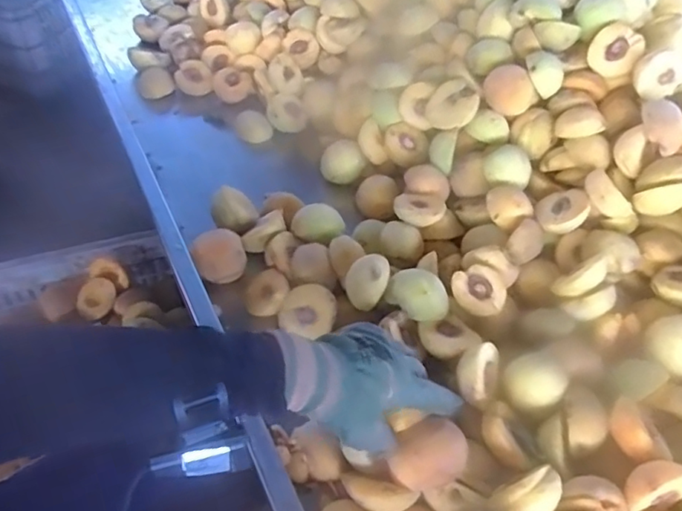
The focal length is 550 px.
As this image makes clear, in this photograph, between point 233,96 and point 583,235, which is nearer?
point 583,235

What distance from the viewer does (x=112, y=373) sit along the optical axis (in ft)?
1.168

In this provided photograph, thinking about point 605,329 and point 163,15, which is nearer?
point 605,329

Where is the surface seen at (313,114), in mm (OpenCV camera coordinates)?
(-43, -215, 844)

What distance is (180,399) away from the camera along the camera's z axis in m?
0.359

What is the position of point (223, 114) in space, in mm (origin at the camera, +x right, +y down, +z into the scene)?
(-184, -222, 865)

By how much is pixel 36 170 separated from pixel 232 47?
2.790 feet

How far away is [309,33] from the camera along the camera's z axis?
33.94 inches

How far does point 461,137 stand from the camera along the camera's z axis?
0.737 meters

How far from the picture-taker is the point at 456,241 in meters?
0.681

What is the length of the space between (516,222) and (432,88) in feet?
0.725

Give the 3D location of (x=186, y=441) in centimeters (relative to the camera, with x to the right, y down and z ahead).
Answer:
(-10.6, 12.8, 38.1)

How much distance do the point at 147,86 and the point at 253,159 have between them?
0.211m

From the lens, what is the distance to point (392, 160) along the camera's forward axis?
2.514 ft

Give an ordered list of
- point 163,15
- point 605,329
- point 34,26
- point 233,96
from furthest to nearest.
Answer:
point 34,26, point 163,15, point 233,96, point 605,329

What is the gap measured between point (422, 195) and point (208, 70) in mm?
434

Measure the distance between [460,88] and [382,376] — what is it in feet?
1.411

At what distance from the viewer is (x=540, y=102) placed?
2.367 ft

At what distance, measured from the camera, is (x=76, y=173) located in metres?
1.449

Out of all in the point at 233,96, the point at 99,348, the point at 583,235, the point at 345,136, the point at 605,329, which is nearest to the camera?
the point at 99,348

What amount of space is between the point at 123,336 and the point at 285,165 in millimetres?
485

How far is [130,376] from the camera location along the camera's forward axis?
1.182ft
